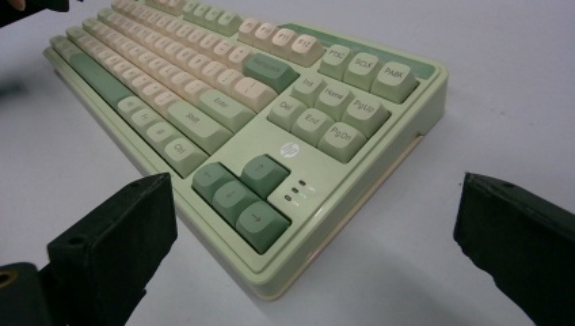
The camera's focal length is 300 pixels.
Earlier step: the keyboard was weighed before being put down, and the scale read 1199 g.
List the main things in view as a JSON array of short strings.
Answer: ["green and cream keyboard", "left black gripper finger", "right black gripper finger", "pale surface", "dark object at the top left corner"]
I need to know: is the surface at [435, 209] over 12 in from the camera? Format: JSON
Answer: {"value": false}
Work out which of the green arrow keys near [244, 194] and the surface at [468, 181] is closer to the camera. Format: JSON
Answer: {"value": "surface at [468, 181]"}
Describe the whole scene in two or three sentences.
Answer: A light green keyboard with green and cream keycaps lies at an angle on a plain, pale surface. Two dark gripper fingers reach in from the left and right edges of the photo. Another dark object is partly visible at the top left corner.
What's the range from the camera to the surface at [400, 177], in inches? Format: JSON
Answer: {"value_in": 6}
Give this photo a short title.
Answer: Pastel keyboard between gripper fingers
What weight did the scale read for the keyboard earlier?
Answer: The scale read 1199 g.
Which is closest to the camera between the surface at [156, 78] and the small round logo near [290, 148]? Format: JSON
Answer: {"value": "small round logo near [290, 148]"}
